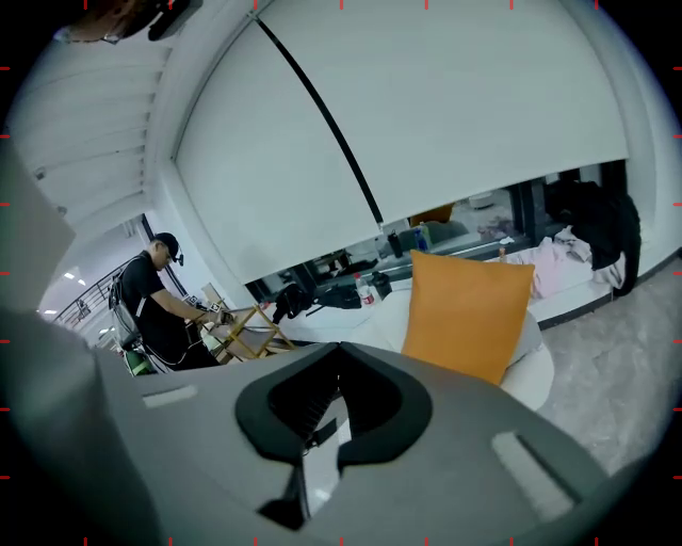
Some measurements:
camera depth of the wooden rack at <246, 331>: 51.3 in.
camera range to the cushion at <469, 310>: 14.4 in.
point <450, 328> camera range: 15.5 in.
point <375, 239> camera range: 51.3 in.
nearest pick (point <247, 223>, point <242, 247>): Point <247, 223>.
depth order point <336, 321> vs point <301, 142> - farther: Point <336, 321>.
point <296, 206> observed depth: 35.8 in.
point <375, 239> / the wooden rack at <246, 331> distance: 55.2 in.
